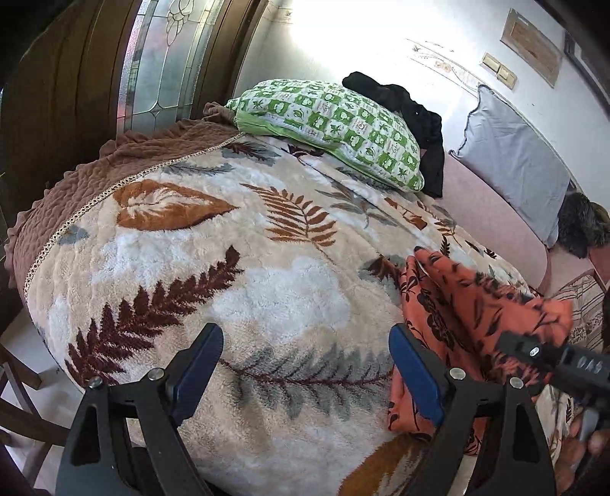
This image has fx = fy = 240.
(1) Depth estimate for point [312, 442], please. Answer in a sentence.
Solution: The camera is separated from point [312, 442] by 0.139 m.
(2) What depth would a depth sensor at the camera report for point [415, 292]? Answer in a sentence.
Solution: The estimated depth of point [415, 292] from the camera is 0.254 m.
(3) Hey, which is nearer the camera, point [498, 257] or point [144, 351]? Answer in a sentence.
Solution: Checking point [498, 257] against point [144, 351], the one with less depth is point [144, 351].
(4) Between point [198, 438] and point [130, 345], what's closest to the camera? Answer in a sentence.
Solution: Of point [198, 438] and point [130, 345], the one in front from the camera's view is point [198, 438].
(5) How much distance separates the camera from point [301, 318]? Answer in a sentence.
Solution: The distance from the camera to point [301, 318] comes out to 0.208 m.
(6) Can you measure point [498, 257] to point [130, 345]? Answer in a sentence.
Solution: The distance from point [498, 257] to point [130, 345] is 0.928 m.
(7) Calculate the distance from point [312, 442] to point [144, 351]. Answer in a sentence.
Solution: Taking depth into account, point [312, 442] and point [144, 351] are 0.147 m apart.
(8) Point [198, 438] is how far from point [301, 318]? Answer in a sentence.
Solution: Point [301, 318] and point [198, 438] sit about 0.137 m from each other.
